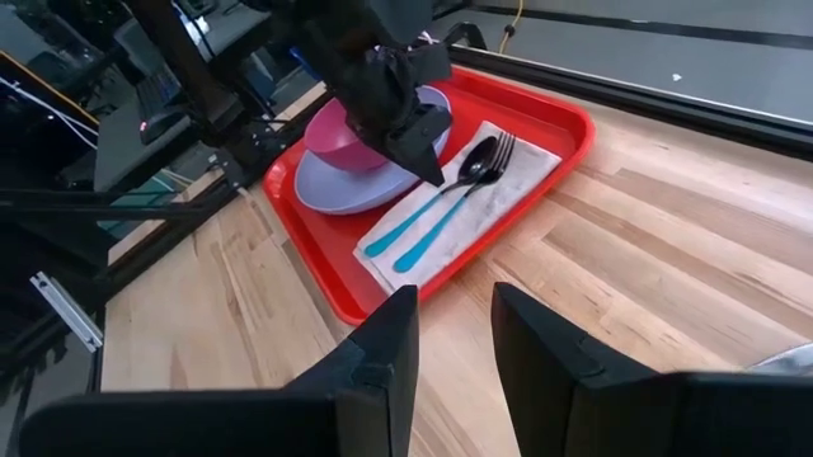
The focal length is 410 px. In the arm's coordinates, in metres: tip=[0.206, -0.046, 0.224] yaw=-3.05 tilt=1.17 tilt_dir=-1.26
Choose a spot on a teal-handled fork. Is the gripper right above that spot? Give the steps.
Teal-handled fork: at (501, 159)
Spot straight below the gripper: below the image
Gap right in the image: about -0.015 m
Gap up in the image: about 0.325 m
Image right, in the arm's axes = (cos(yaw), sin(yaw)) = (cos(-3.05), sin(-3.05)) = (-0.996, -0.091)
Image up, in the arm's axes = (-sin(yaw), cos(yaw)) = (0.091, -0.996)
Move = gap right * image right + gap up * image up = -0.015 * (-0.996, -0.091) + 0.325 * (0.091, -0.996) = (0.045, -0.322) m
Goal = tip + move = (0.206, -0.046) + (0.045, -0.322) = (0.251, -0.368) m
Distance to move = sqrt(0.045^2 + (-0.322)^2) = 0.325 m
Lined up (within 0.02 m)? 0.325 >= 0.02, so no
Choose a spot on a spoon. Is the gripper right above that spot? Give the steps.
Spoon: at (473, 170)
Spot straight below the gripper: below the image
Gap right in the image: about -0.050 m
Gap up in the image: about 0.322 m
Image right, in the arm's axes = (cos(yaw), sin(yaw)) = (cos(-3.05), sin(-3.05)) = (-0.996, -0.091)
Image up, in the arm's axes = (-sin(yaw), cos(yaw)) = (0.091, -0.996)
Move = gap right * image right + gap up * image up = -0.050 * (-0.996, -0.091) + 0.322 * (0.091, -0.996) = (0.079, -0.316) m
Goal = tip + move = (0.206, -0.046) + (0.079, -0.316) = (0.285, -0.362) m
Distance to move = sqrt(0.079^2 + (-0.316)^2) = 0.326 m
Lined up (within 0.02 m)? 0.326 >= 0.02, so no
